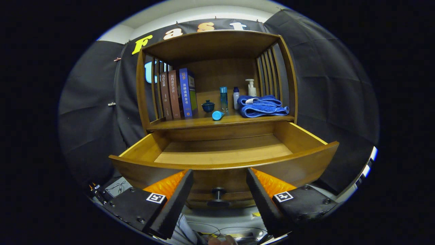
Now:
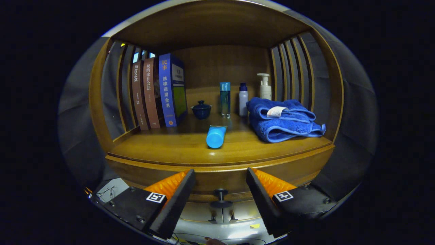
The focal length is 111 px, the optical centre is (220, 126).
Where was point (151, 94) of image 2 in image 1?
[175, 95]
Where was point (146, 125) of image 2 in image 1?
[171, 116]
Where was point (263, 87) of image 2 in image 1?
[250, 89]
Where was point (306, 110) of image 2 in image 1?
[273, 99]
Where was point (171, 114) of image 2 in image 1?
[188, 108]
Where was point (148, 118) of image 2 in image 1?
[172, 111]
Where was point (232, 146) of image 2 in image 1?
[226, 120]
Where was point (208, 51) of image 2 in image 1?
[211, 64]
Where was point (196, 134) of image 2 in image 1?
[205, 118]
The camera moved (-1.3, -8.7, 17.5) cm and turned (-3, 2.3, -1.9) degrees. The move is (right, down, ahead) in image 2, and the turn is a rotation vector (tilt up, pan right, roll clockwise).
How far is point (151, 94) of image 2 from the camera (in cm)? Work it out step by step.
In image 1: (175, 95)
Lens distortion: too large to triangulate
Depth ≈ 27.9 cm
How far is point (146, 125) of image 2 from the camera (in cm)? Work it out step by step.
In image 1: (171, 116)
Lens distortion: too large to triangulate
Depth ≈ 30.4 cm
